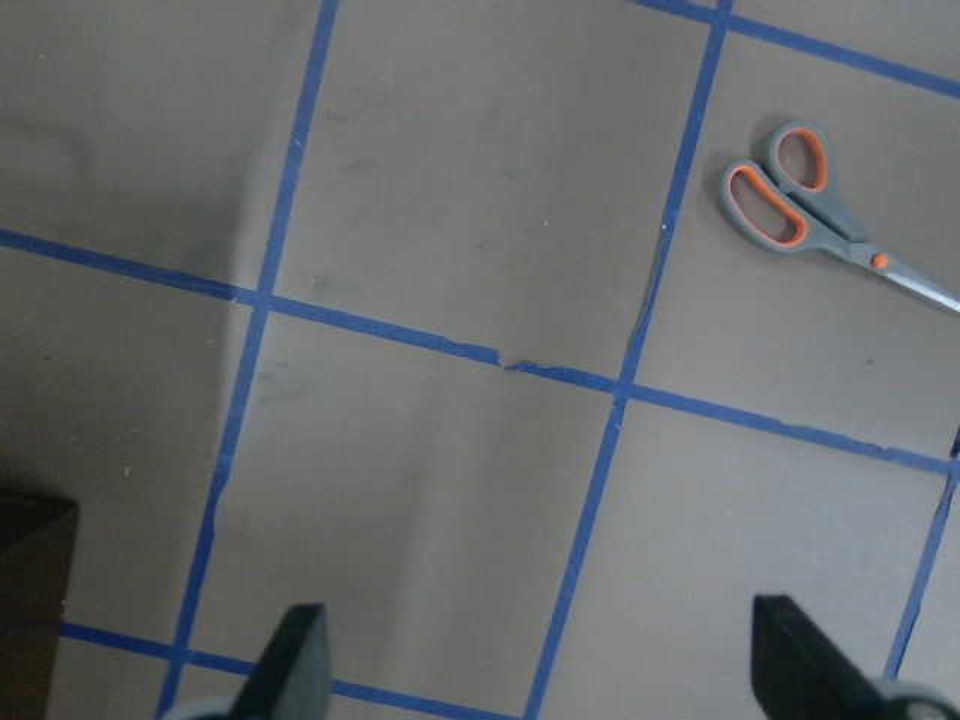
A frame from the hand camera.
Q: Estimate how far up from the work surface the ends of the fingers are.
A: roughly 0.292 meters
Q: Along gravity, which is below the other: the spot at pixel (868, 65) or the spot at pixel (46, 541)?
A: the spot at pixel (868, 65)
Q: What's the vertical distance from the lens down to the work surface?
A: roughly 0.445 meters
